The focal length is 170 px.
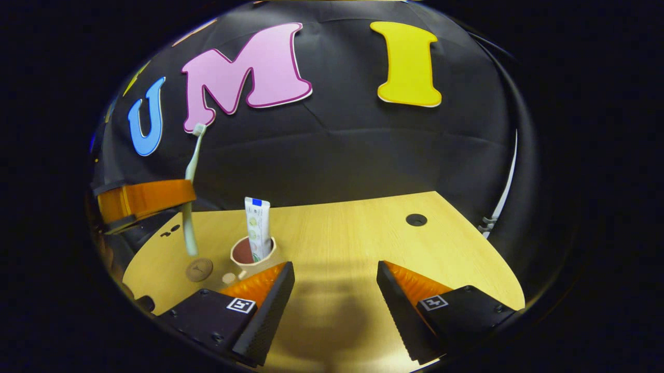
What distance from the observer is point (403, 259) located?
0.274m

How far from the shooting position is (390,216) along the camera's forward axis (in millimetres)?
417

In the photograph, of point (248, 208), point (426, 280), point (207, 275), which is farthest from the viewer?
point (207, 275)

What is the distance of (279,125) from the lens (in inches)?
13.86

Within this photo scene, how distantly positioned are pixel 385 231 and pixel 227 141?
18.83 inches

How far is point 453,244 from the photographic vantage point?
27.1 centimetres

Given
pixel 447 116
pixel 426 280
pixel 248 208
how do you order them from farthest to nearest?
pixel 447 116
pixel 248 208
pixel 426 280

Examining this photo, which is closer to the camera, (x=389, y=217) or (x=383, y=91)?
(x=383, y=91)

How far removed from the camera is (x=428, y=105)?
31.4 centimetres

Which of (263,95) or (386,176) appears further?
(386,176)

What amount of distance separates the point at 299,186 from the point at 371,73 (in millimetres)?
394

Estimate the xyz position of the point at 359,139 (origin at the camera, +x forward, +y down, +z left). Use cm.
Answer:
(38.5, -14.4, -6.4)

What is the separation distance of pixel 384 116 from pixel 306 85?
0.652 feet

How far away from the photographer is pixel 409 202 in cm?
46.5

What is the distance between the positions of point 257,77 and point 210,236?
52.3cm

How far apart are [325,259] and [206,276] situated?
292 mm

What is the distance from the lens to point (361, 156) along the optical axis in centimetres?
41.5

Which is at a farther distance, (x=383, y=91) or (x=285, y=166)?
(x=285, y=166)

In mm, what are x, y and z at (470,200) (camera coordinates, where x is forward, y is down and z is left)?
(487, 43, -540)

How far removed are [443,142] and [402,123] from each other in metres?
0.146

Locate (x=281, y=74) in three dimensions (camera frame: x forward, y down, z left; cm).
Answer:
(27.1, -29.4, 11.5)

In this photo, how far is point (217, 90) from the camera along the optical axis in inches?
10.27

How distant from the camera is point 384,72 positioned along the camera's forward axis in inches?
10.75
